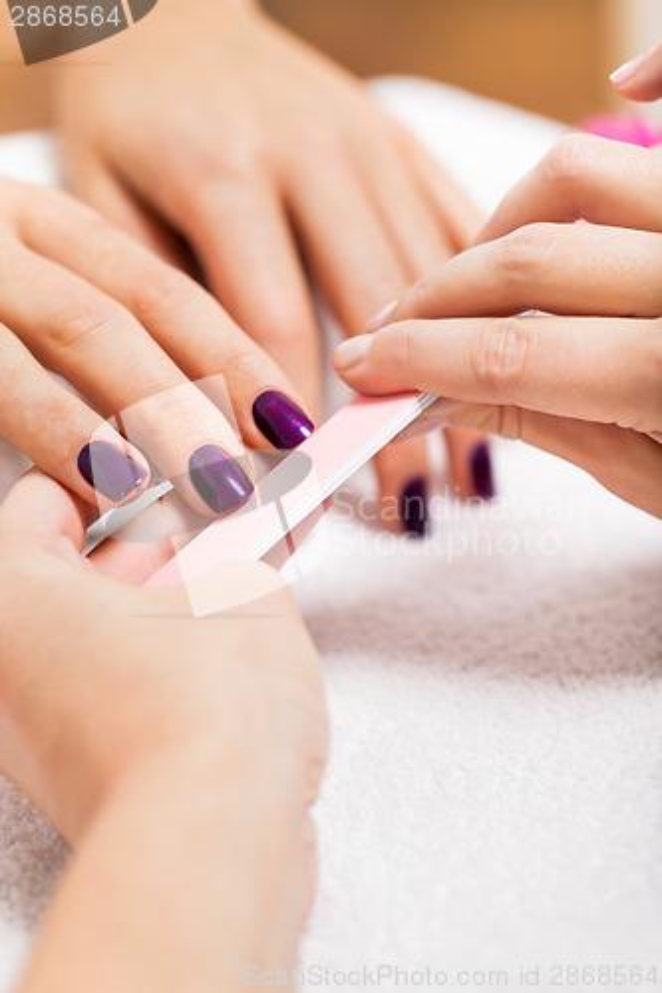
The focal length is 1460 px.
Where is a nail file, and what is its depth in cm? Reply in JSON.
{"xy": [297, 485], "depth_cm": 30.6}
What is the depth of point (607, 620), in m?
0.329
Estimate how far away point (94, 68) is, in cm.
45.5
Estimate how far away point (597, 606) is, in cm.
33.4
